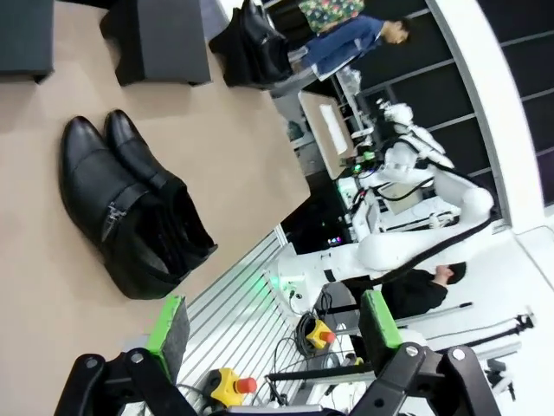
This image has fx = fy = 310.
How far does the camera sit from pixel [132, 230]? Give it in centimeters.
34.4 cm
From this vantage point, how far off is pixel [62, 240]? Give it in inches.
12.9 in
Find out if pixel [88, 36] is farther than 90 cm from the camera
no
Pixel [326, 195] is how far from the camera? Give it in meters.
1.932 m
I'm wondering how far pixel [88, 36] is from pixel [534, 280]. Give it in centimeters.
393.4 cm
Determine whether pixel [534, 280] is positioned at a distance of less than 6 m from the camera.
yes
